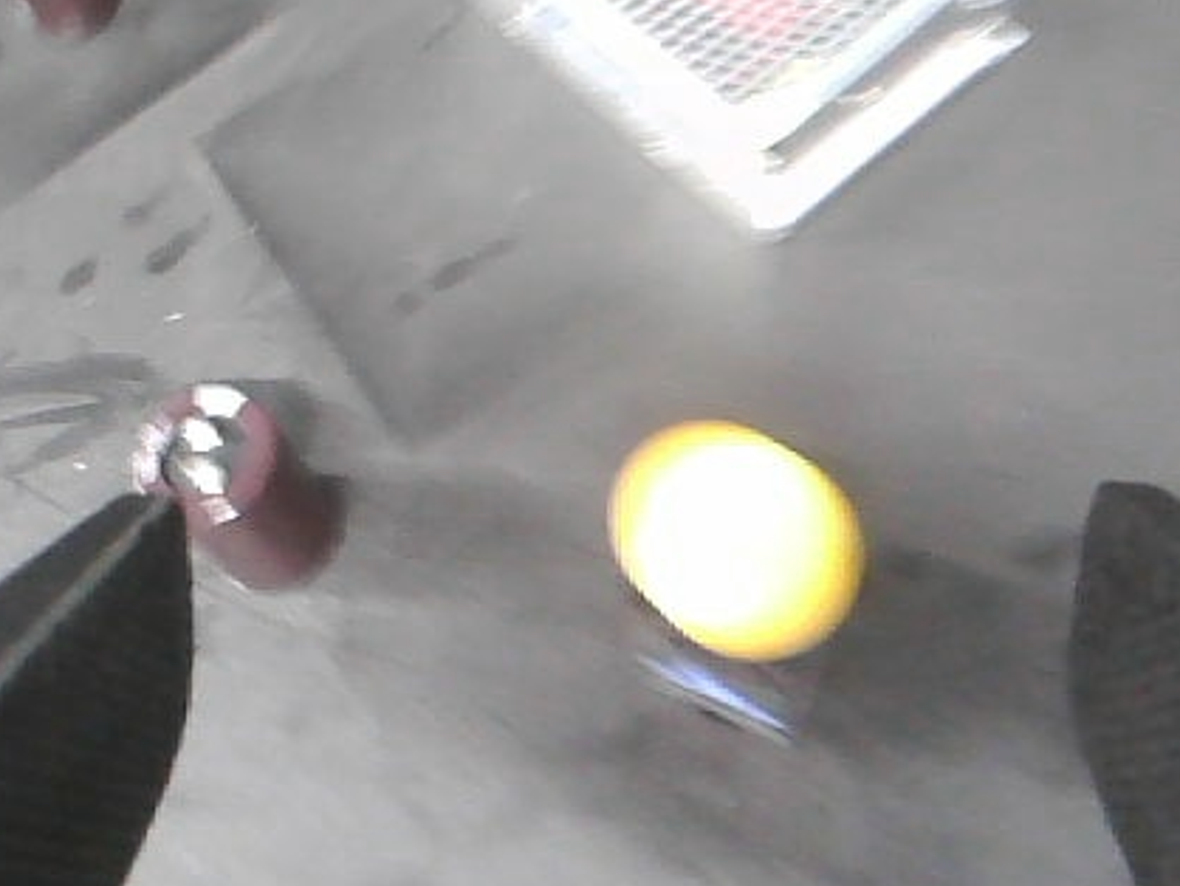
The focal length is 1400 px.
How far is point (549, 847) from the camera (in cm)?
29.9
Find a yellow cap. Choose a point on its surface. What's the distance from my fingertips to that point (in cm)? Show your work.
Where the fingertips would meet: pixel (638, 592), depth ≈ 12.0 cm
Yellow cap: pixel (735, 534), depth ≈ 25.5 cm
Forward = object depth − fingertip depth = 25.5 − 12.0 = 13.5 cm
Right of the fingertips ≈ 1.8 cm
Down from the fingertips ≈ 2.3 cm
Straight-line distance = √(forward² + right² + down²) = √(13.5² + 1.8² + 2.3²) = 13.8 cm
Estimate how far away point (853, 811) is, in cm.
29.9
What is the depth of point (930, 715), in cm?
30.8
